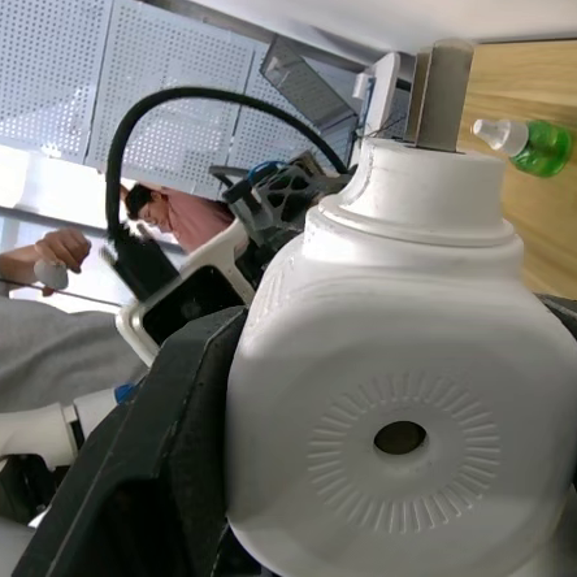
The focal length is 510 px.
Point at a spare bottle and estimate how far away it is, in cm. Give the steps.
Position in the image: (526, 142)
Edge pixels: (473, 126), (569, 158)
Size in pixels = sqrt((569 - 473)**2 + (158 - 126)**2) = 101 px
Actual size ~ 8.4 cm
Distance = focal length * actual size / size in pixels = 510 * 8.4 / 101 = 42.4 cm
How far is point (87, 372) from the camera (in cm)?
85.8
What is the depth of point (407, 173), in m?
0.07
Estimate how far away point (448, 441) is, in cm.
7.8
